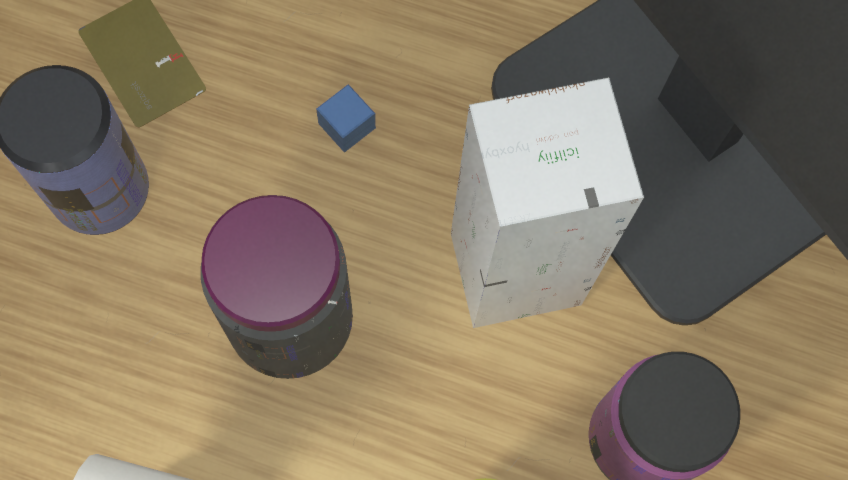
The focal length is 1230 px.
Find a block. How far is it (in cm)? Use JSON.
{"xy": [346, 118], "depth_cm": 79.6}
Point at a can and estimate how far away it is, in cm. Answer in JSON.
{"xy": [72, 149], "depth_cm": 68.4}
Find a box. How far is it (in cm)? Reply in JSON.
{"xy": [541, 199], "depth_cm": 58.9}
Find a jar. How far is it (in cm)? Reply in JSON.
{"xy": [665, 420], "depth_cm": 65.9}
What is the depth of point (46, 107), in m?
0.691
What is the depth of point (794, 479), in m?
0.760
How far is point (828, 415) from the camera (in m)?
0.772
